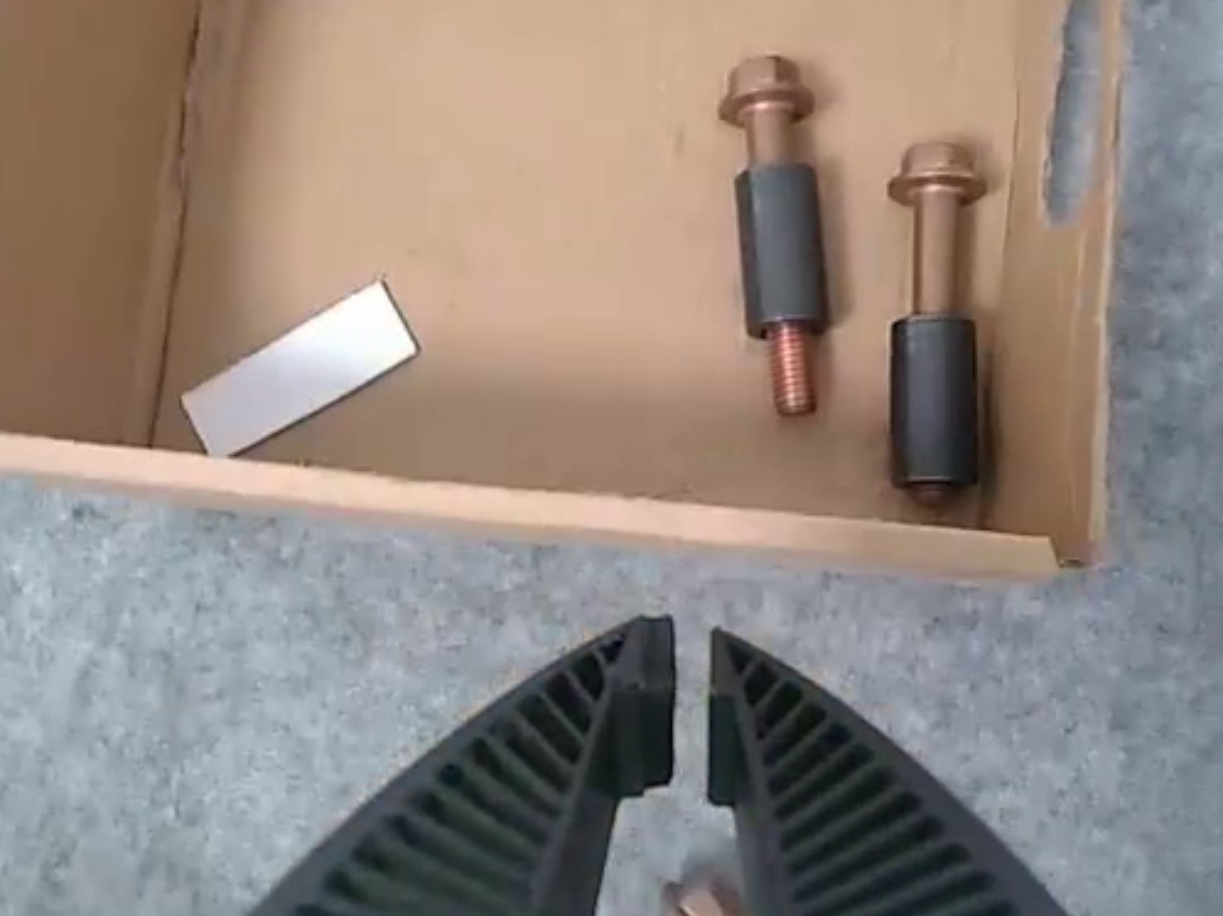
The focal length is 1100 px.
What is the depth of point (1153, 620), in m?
0.235
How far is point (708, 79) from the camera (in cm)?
24.9
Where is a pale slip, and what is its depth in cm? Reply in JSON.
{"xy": [298, 369], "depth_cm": 24.1}
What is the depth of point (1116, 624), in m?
0.235
